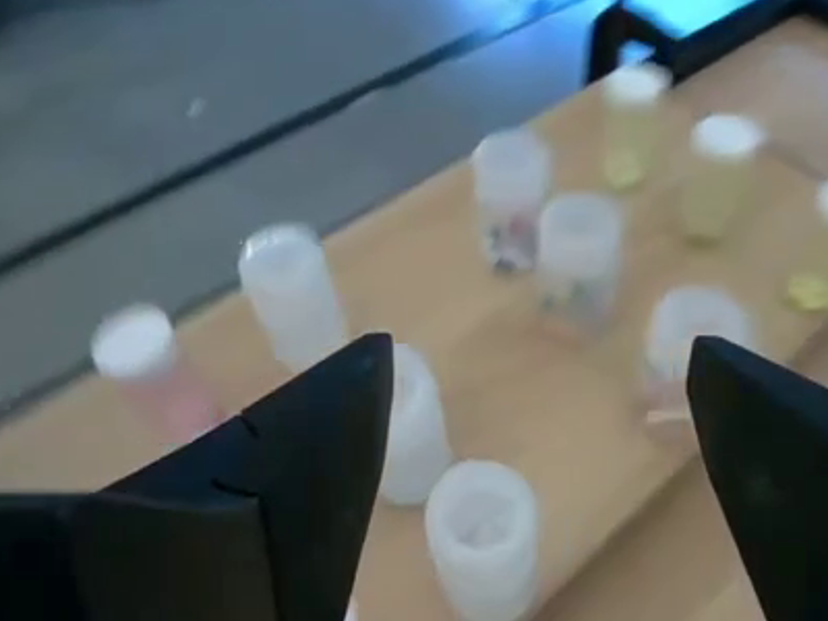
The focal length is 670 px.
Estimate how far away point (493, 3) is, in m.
2.375
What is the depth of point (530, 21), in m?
2.270
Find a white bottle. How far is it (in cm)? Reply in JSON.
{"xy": [479, 533], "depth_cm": 19.0}
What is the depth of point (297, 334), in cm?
27.1
